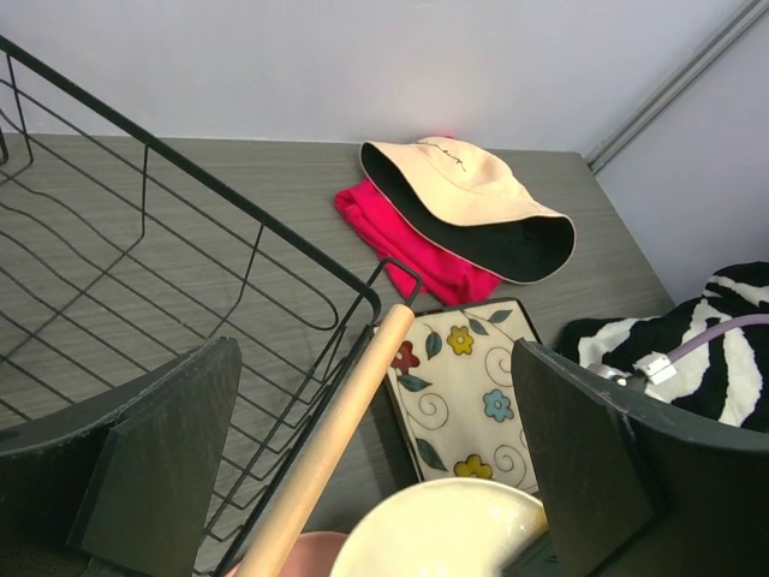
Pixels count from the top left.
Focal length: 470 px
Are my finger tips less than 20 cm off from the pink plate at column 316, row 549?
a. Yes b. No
b
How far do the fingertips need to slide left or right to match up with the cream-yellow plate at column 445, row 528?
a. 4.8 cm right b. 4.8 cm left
a
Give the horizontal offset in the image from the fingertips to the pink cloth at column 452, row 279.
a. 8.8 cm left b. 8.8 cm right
b
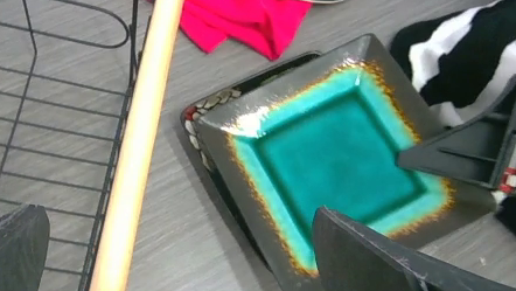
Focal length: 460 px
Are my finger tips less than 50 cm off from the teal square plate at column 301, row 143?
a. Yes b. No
a
